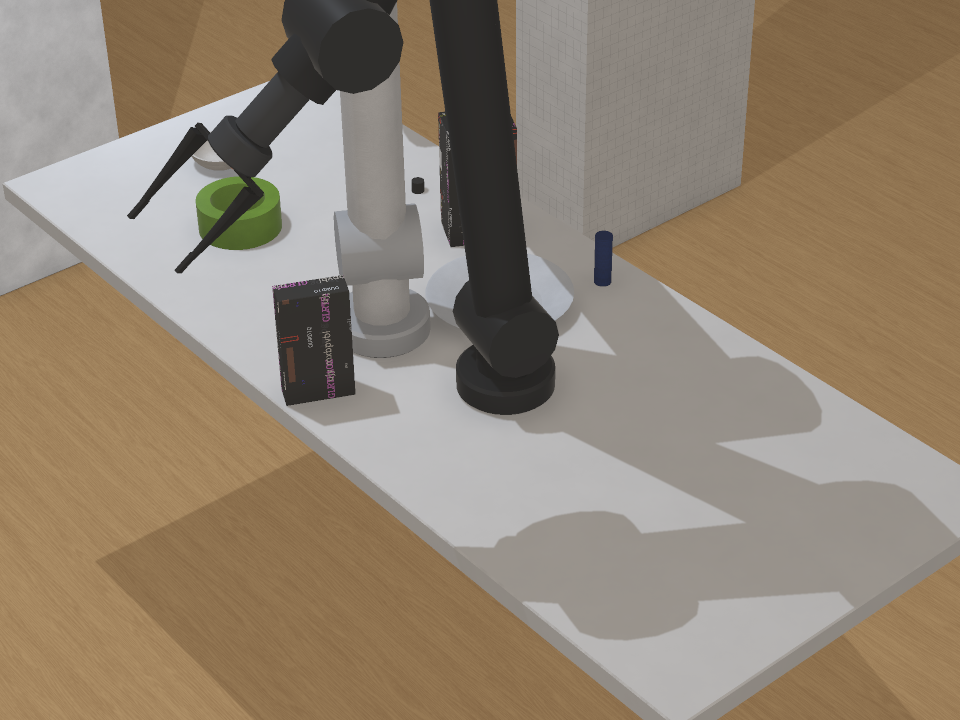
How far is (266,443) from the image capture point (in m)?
3.61

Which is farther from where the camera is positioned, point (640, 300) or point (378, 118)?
point (640, 300)

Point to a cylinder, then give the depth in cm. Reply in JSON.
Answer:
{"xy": [603, 258], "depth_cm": 260.5}

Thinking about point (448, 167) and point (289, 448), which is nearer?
point (448, 167)

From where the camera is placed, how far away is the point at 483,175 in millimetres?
2222

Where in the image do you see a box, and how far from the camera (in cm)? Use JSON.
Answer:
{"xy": [314, 339], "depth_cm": 238.3}

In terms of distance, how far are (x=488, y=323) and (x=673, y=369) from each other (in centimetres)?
27.3

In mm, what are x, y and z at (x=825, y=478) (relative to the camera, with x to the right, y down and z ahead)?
(403, 138, 2307)

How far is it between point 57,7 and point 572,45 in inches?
38.86

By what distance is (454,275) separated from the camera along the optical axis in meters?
2.63

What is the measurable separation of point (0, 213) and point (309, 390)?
5.542 feet

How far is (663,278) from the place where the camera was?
13.219 ft

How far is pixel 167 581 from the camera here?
331.9 centimetres

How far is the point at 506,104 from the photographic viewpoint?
218.9 cm

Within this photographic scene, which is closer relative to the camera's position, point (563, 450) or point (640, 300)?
point (563, 450)

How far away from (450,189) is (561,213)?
142.2 centimetres

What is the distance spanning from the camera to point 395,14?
228.5cm

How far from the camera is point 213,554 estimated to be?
11.063 feet

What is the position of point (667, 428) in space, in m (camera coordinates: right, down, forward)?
(0.226, 0.083, 2.386)
